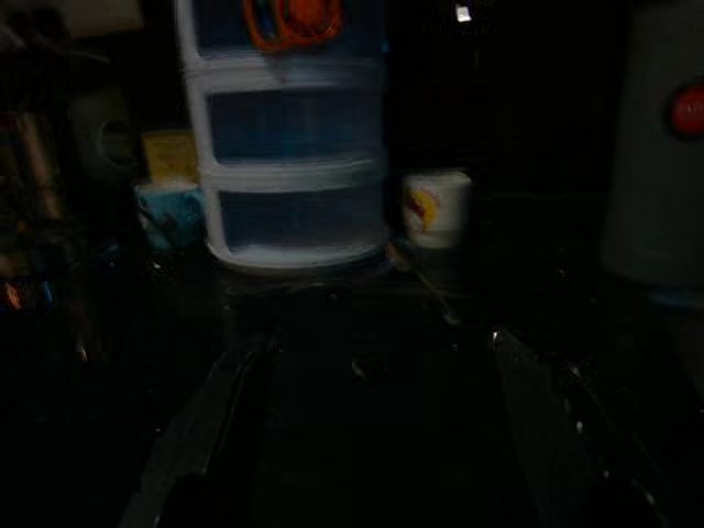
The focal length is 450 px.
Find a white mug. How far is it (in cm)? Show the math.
Position in the image: (436, 197)
Edge pixels: (437, 172), (437, 248)
Span in pixels = 248 - 172 = 76 px
Real span ~ 10.3 cm
Distance from the camera = focal length * real span / span in pixels = 450 * 10.3 / 76 = 61.0 cm
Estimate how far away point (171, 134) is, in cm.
69.5
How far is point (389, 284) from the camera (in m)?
0.477
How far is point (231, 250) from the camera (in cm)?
54.7
